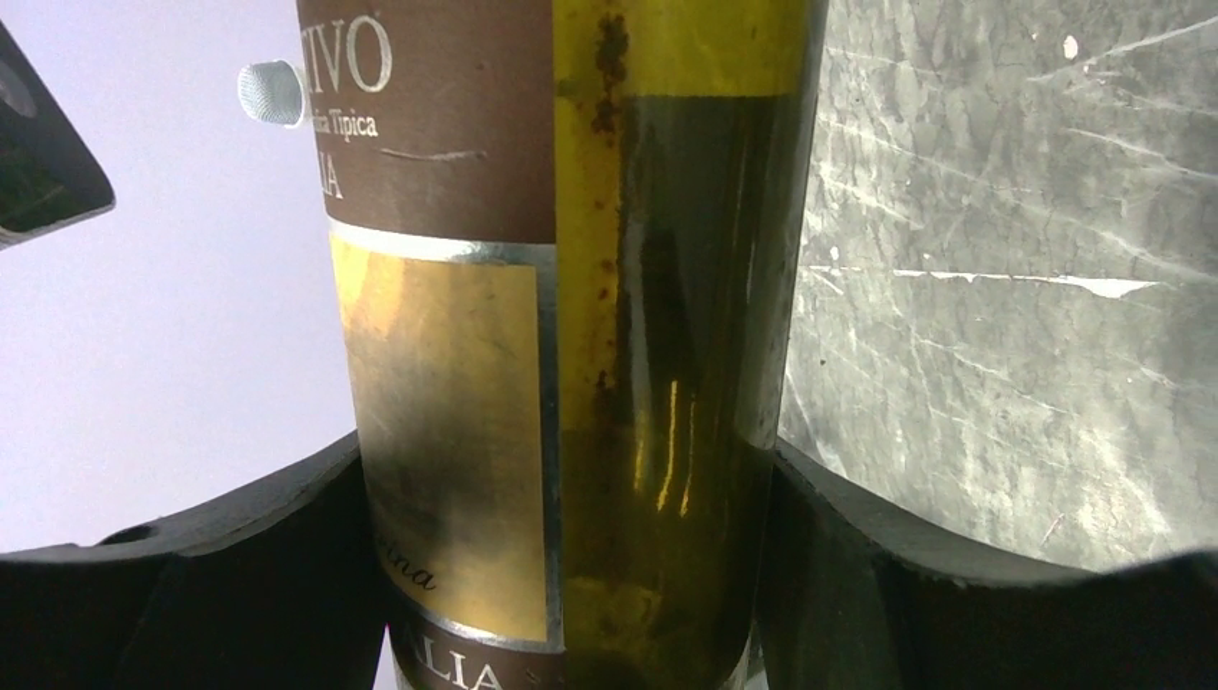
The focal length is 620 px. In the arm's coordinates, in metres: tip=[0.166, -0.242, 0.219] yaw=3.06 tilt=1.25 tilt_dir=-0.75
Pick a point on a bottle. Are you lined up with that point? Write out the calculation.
Bottle: at (565, 140)
Where the gripper would land if it went straight down: (1103, 345)
Gap right in the picture: about 0.064 m (measured in the arm's xy plane; from this camera angle, the point appears left of the landing spot)
Gap up in the picture: about 0.059 m
Picture right, in the arm's axes = (cos(yaw), sin(yaw)) = (cos(3.06), sin(3.06)) = (-0.997, 0.082)
Picture up, in the arm's axes = (-sin(yaw), cos(yaw)) = (-0.082, -0.997)
Move = gap right * picture right + gap up * picture up = 0.064 * (-0.997, 0.082) + 0.059 * (-0.082, -0.997) = (-0.069, -0.054) m
New position = tip + move = (0.166, -0.242) + (-0.069, -0.054) = (0.097, -0.296) m
Distance to move = sqrt((-0.069)^2 + (-0.054)^2) = 0.088 m
Lined up (within 0.02 m)? 0.088 >= 0.02, so no
